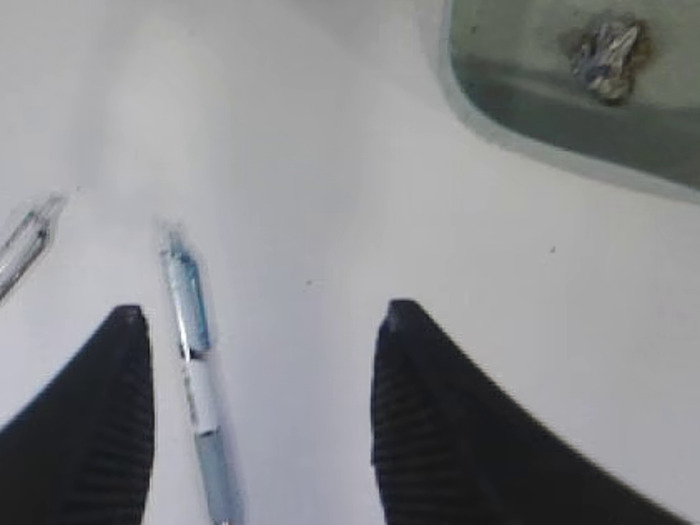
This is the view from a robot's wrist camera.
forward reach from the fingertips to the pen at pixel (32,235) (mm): 242
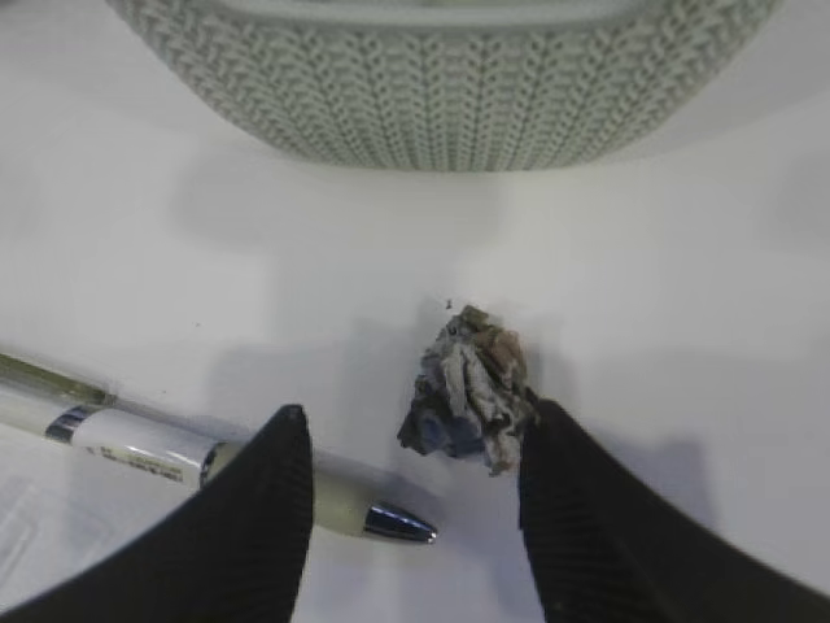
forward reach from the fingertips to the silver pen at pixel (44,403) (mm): 34
